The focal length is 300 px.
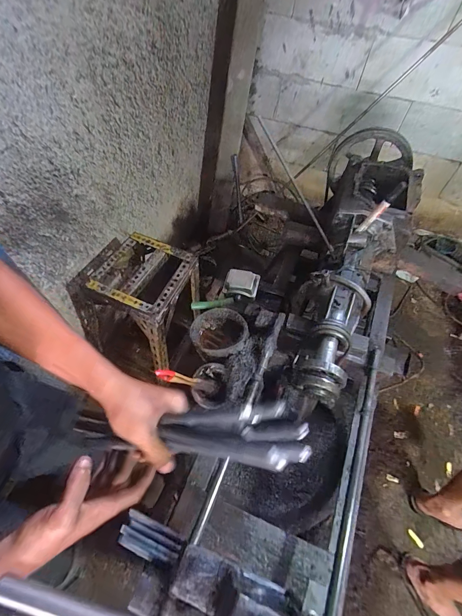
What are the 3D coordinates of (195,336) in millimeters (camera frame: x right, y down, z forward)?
(-80, 63, 665)

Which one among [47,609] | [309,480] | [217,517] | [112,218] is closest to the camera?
[47,609]

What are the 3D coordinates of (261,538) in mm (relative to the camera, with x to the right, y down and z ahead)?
(51, 385, 498)

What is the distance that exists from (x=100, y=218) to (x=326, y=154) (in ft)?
3.590

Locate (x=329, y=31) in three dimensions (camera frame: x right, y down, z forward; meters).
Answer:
(0.390, -1.099, 1.187)

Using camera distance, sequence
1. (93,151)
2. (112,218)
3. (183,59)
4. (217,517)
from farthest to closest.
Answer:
(183,59), (112,218), (93,151), (217,517)

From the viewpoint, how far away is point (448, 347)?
1399 mm

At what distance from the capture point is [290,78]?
4.480 ft

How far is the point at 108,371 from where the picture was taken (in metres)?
0.358

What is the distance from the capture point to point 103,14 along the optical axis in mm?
764

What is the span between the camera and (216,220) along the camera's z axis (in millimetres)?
1681

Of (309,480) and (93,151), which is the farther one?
(309,480)

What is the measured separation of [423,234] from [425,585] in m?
1.579

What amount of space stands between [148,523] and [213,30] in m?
1.767

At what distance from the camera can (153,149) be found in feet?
3.835

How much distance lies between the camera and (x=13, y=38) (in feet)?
1.953

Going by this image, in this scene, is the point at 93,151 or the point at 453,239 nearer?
the point at 93,151

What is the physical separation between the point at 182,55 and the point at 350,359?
1.298 metres

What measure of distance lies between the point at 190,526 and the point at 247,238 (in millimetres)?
1425

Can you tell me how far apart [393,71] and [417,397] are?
1.321 metres

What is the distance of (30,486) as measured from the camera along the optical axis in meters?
0.686

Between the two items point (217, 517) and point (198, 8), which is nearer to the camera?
point (217, 517)

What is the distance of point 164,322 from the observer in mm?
869
